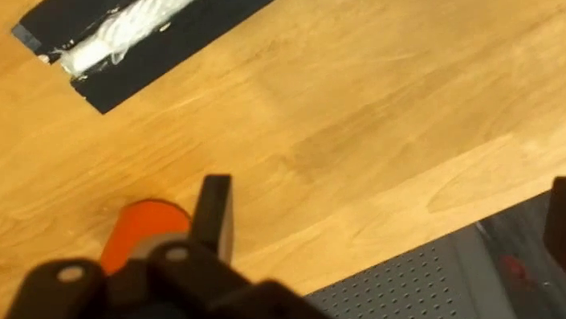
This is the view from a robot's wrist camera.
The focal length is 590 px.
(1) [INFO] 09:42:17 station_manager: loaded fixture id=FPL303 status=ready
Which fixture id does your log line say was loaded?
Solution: The loaded fixture id is FPL303.
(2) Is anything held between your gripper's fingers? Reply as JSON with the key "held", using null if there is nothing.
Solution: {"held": null}
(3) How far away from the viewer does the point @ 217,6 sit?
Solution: 0.302 metres
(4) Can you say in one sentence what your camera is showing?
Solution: I see a wooden surface with a white, stringy bundle on a black strip at the top left, an orange round-topped object near my dark gripper at the lower left, and a grey perforated surface at the lower right.
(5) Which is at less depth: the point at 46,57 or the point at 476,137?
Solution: the point at 46,57
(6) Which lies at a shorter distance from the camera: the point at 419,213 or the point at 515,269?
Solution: the point at 419,213
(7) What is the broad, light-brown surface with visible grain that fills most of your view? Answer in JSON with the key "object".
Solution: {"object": "wooden tabletop"}
